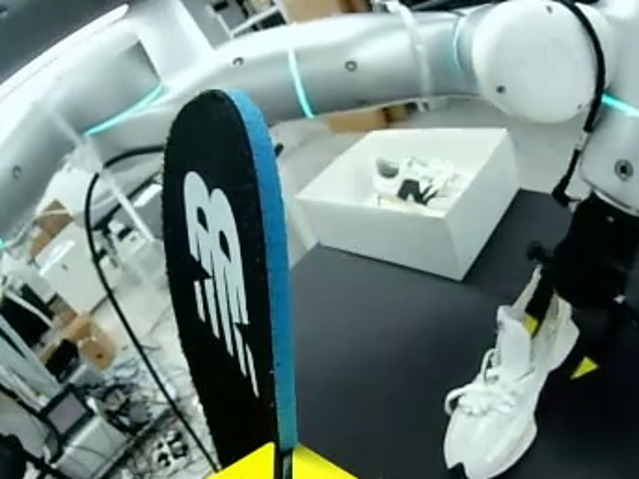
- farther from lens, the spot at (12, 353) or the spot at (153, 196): spot at (153, 196)
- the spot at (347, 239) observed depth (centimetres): 83.9
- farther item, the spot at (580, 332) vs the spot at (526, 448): spot at (580, 332)
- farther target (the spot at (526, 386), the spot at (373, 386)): spot at (373, 386)
